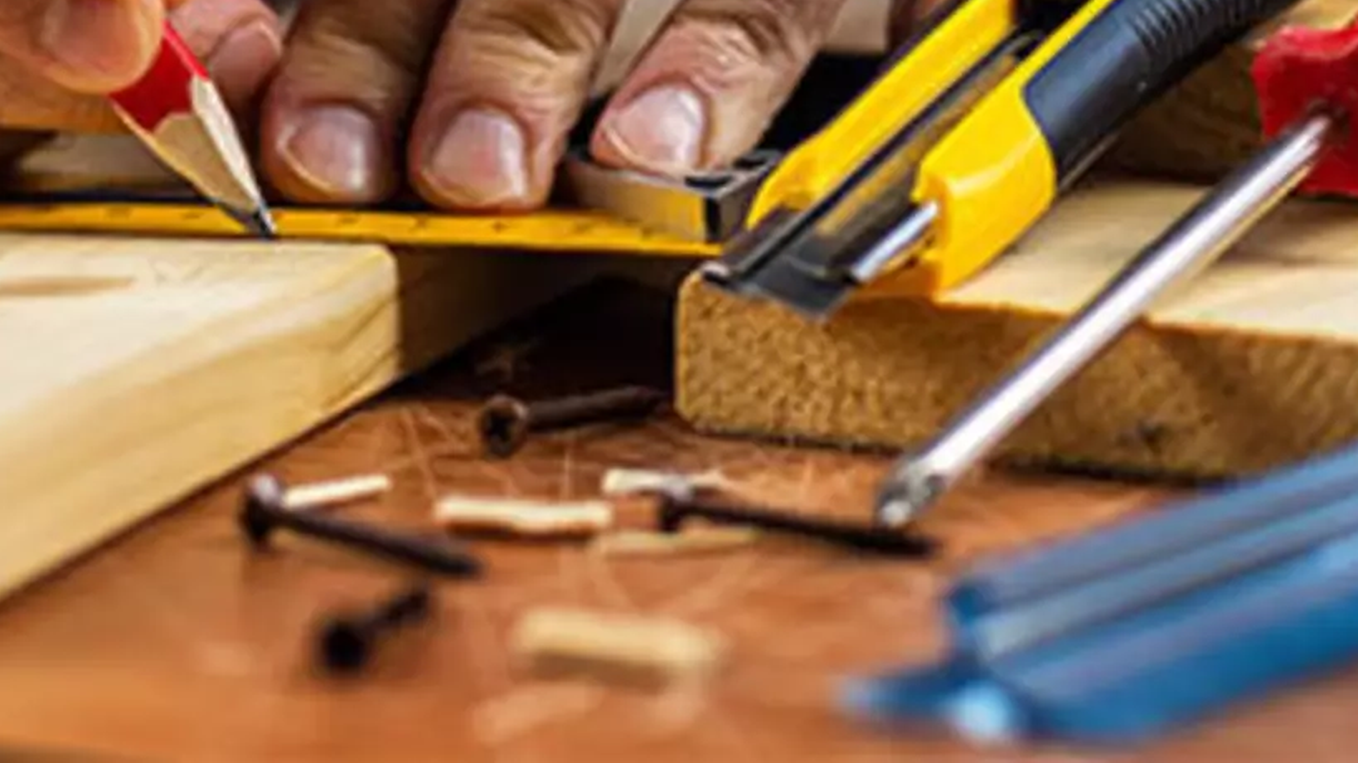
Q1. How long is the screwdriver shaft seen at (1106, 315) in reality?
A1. About 0.092m

